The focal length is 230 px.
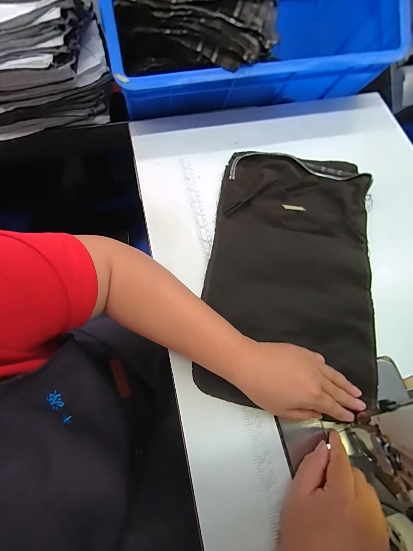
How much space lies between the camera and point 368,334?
34.9 centimetres

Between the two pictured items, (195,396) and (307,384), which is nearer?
(307,384)

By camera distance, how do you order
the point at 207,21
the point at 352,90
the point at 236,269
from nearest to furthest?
the point at 236,269 → the point at 207,21 → the point at 352,90

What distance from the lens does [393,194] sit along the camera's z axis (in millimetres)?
466

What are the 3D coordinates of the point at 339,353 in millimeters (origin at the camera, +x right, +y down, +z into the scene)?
(178, 113, 336)

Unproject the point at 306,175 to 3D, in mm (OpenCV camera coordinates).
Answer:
(168, -167, 449)

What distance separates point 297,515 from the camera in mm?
235

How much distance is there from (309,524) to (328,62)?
682 millimetres

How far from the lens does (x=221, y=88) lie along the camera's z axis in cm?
45.8

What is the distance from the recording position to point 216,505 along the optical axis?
0.254m

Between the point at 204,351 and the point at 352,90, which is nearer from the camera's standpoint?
the point at 204,351

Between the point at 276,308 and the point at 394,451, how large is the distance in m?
0.186

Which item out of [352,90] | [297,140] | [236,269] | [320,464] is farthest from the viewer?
[352,90]

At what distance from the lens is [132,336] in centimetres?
45.8

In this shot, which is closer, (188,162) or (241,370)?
(241,370)

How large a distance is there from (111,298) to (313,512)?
304 millimetres

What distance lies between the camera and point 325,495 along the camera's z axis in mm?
229

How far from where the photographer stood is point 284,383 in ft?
0.868

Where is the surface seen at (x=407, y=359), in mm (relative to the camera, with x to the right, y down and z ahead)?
(285, 128, 363)

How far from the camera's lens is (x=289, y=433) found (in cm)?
29.0

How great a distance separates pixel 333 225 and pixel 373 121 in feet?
0.942

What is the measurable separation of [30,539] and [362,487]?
0.304 meters

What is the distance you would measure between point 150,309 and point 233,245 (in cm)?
17.4
